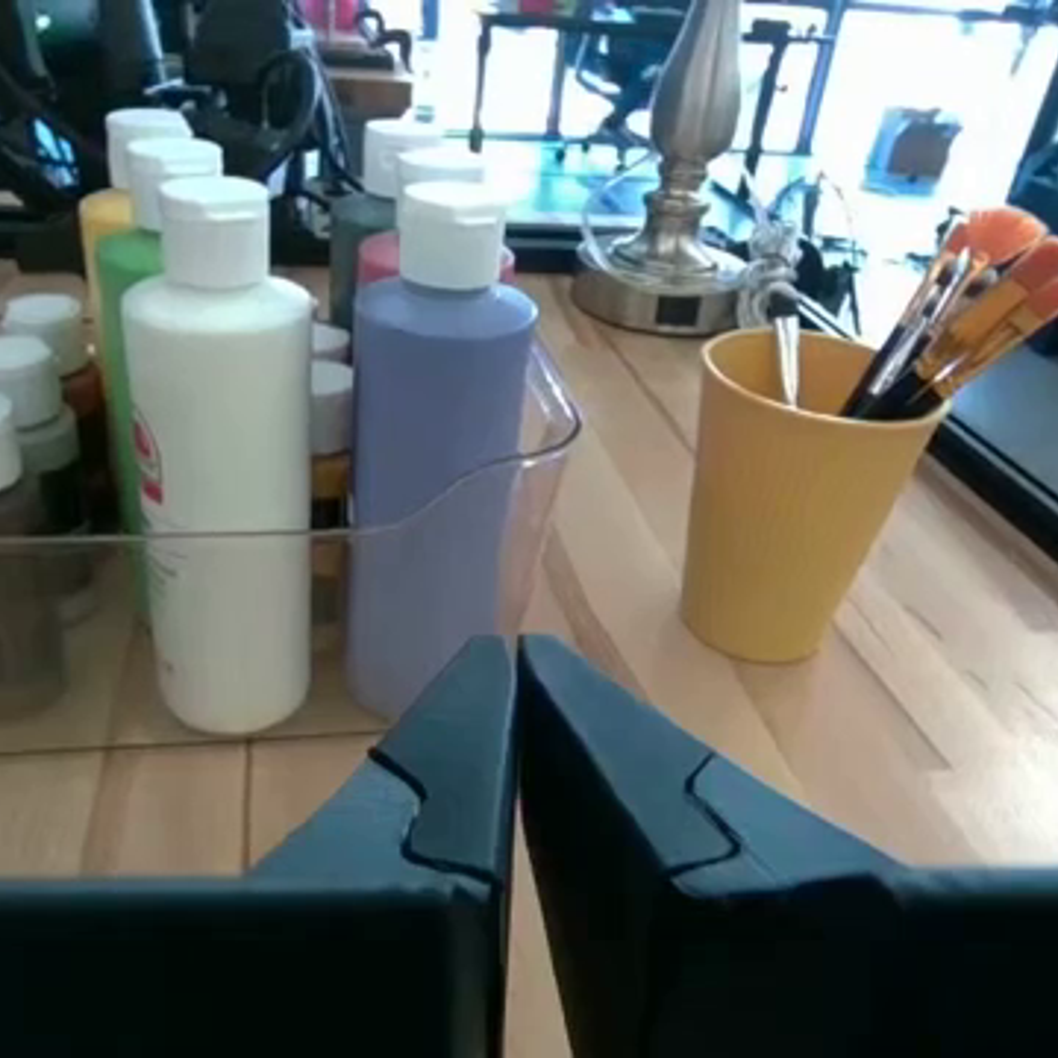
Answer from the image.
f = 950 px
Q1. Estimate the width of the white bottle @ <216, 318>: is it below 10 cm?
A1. Yep.

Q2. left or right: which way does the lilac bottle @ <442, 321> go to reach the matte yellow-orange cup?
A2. Right.

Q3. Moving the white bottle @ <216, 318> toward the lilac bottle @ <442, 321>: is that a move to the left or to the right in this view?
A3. Right.

